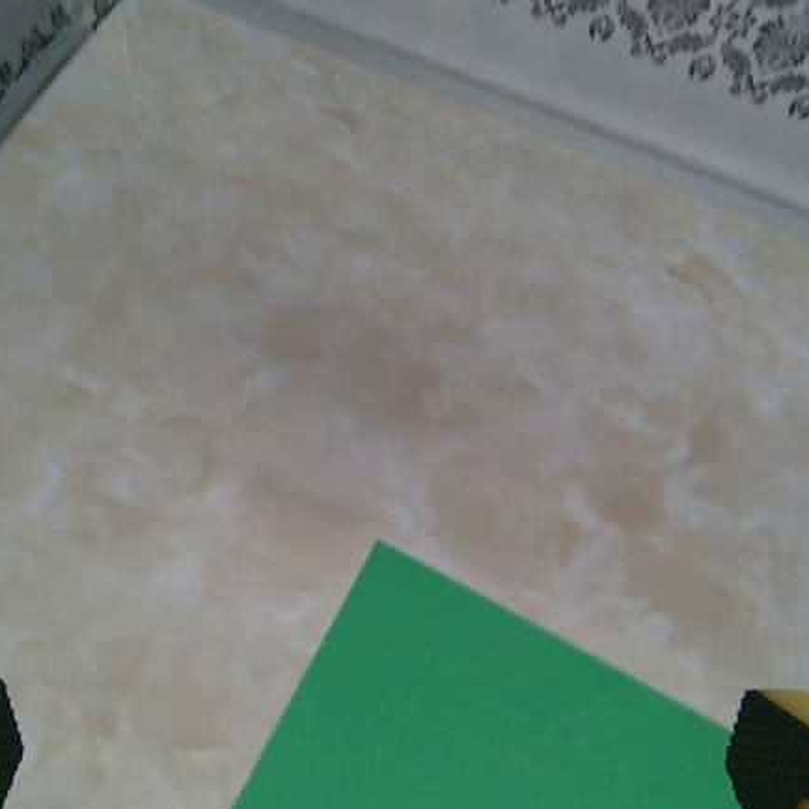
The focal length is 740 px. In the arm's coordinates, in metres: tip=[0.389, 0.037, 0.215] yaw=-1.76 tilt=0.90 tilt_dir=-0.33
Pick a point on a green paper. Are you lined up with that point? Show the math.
Green paper: at (452, 750)
Where the gripper would land, going straight down: (276, 767)
Offset right in the image ≈ 0.068 m
Offset up in the image ≈ 0.007 m
Image right, in the arm's axes = (cos(yaw), sin(yaw)) = (cos(-1.76), sin(-1.76)) = (-0.188, -0.982)
Image up, in the arm's axes = (-sin(yaw), cos(yaw)) = (0.982, -0.188)
Move = offset right · image right + offset up · image up = 0.068 · (-0.188, -0.982) + 0.007 · (0.982, -0.188) = (-0.006, -0.068) m
New position = tip + move = (0.389, 0.037) + (-0.006, -0.068) = (0.383, -0.031) m
Length of the move = √((-0.006)² + (-0.068)²) = 0.068 m
Lined up (within 0.02 m)? 0.068 ≥ 0.02, so no
